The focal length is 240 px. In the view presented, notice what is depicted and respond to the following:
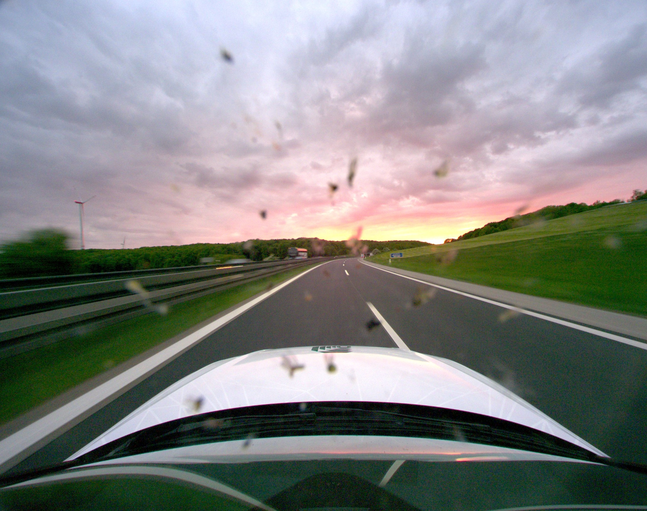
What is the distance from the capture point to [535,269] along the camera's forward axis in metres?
17.7

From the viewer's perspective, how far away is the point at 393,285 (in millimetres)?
12016

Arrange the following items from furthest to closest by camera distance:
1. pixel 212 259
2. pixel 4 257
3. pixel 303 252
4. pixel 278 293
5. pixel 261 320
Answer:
pixel 303 252, pixel 212 259, pixel 4 257, pixel 278 293, pixel 261 320

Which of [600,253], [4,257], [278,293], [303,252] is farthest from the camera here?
[303,252]

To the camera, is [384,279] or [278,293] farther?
[384,279]

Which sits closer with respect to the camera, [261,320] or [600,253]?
[261,320]

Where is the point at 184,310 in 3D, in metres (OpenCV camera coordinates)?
(-3.80, 1.47, 6.39)

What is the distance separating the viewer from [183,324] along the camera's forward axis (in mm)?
5328

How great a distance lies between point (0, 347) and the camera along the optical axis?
269 centimetres

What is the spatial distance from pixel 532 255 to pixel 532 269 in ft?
47.9

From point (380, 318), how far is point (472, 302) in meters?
3.63

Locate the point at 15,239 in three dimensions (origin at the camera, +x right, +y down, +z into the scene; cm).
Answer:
(-2203, -102, 1704)

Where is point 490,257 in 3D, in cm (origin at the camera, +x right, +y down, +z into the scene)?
(2252, 51, 3347)

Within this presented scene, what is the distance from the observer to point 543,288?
30.6 ft

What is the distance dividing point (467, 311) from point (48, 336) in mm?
7857

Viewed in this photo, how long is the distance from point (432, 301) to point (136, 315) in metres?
7.59

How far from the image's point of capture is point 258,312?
6487mm

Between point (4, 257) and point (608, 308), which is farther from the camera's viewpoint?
point (4, 257)

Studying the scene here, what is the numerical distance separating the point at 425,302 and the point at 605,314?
4.07 metres

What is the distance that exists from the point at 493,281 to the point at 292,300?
972 cm

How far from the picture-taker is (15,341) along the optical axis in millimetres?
2849

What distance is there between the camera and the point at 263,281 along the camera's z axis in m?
13.4

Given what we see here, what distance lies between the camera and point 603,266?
55.6ft
